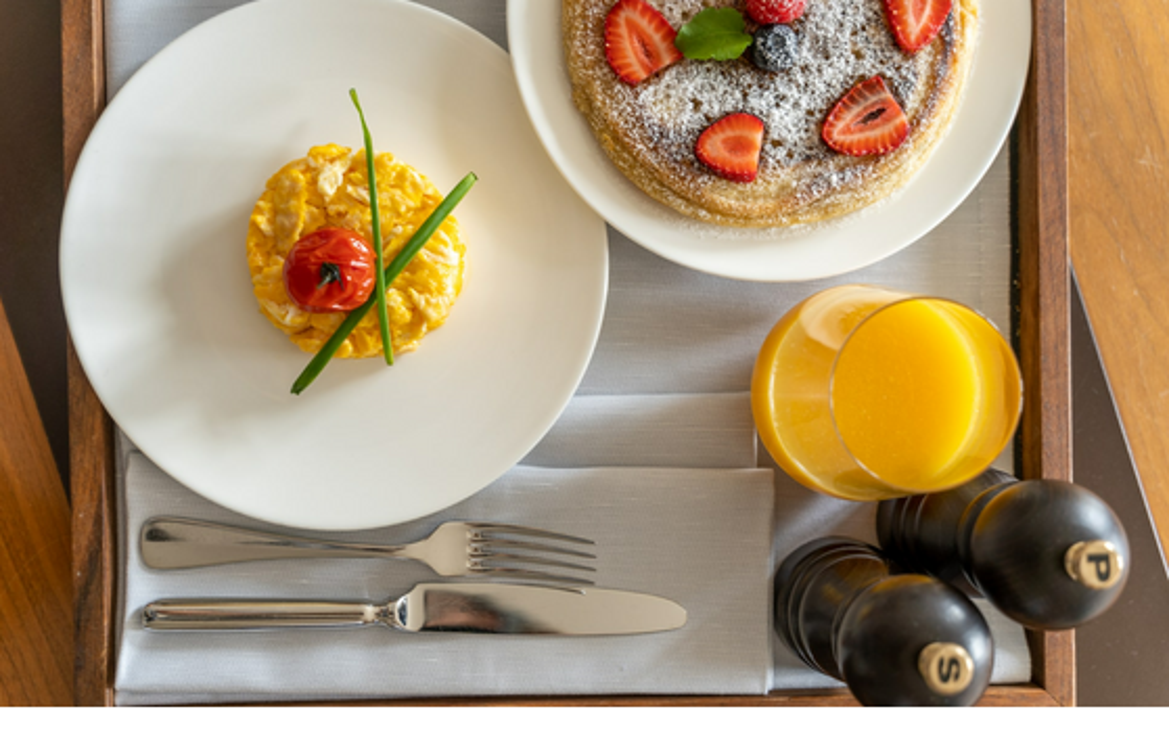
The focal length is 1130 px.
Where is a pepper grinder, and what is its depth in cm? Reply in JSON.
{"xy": [1015, 546], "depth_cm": 38.1}
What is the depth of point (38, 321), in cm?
52.2
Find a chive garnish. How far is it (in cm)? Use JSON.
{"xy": [377, 231], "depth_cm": 42.6}
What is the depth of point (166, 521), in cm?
46.2
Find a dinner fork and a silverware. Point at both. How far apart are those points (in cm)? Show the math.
Dinner fork: at (429, 551), depth: about 46.6 cm
Silverware: at (440, 613), depth: about 46.5 cm
Gap across the image: about 2.6 cm
Depth gap = 46.6 - 46.5 = 0.1 cm
Straight-line distance = sqrt(gap across the image^2 + depth gap^2) = sqrt(2.6^2 + 0.1^2) = 2.6 cm
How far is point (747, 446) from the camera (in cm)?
47.6
